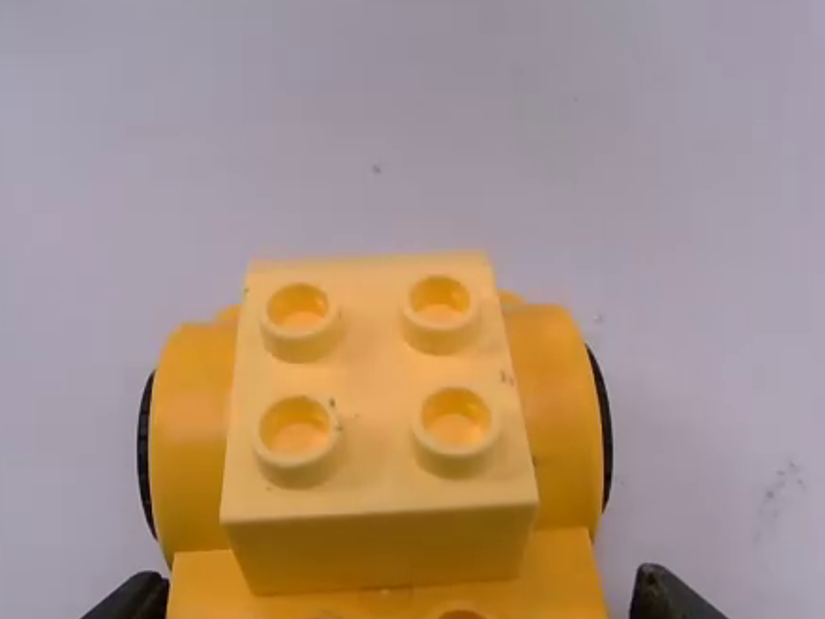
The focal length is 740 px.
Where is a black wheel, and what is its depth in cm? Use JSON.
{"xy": [143, 413], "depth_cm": 9.6}
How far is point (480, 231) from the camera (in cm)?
15.6
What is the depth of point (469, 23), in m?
0.211
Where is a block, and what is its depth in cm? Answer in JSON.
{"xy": [381, 469], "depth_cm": 7.4}
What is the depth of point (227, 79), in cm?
19.6
